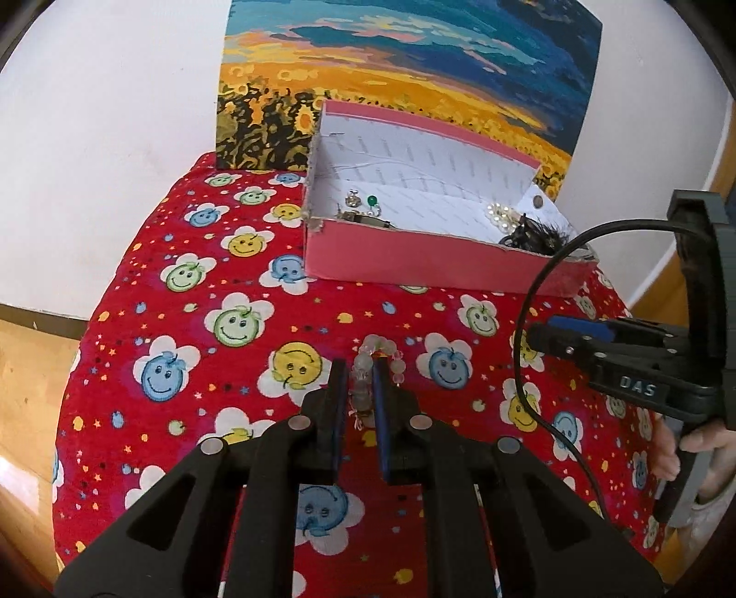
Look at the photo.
what's the real distance the spot at pixel (357, 486) to the spot at pixel (263, 422)
(in centimeters) Tell me briefly. Answer: Straight line: 5.4 centimetres.
What's the as-the-crow-flies distance from the spot at pixel (539, 445) to the spot at pixel (366, 320) in centimeters? Tell me briefly. Answer: Looks like 14.0 centimetres.
How far from the camera would you say the spot at pixel (357, 486) is in centimeters? Tell me briefly. Answer: It's roughly 10.9 centimetres from the lens.
Identify whichever of the spot at pixel (263, 422) and the spot at pixel (498, 136) lies farther from the camera. Tell me briefly. Answer: I think the spot at pixel (498, 136).
The spot at pixel (262, 393) to the spot at pixel (178, 104), how far in centimeters? Tell me briefly. Answer: Just about 38.6 centimetres.
depth of the spot at pixel (262, 393)
(in centimeters) Tell me briefly. Answer: Depth: 13.2 centimetres.
farther from camera: the spot at pixel (366, 320) than the spot at pixel (178, 104)? Reply YES or NO. Answer: NO
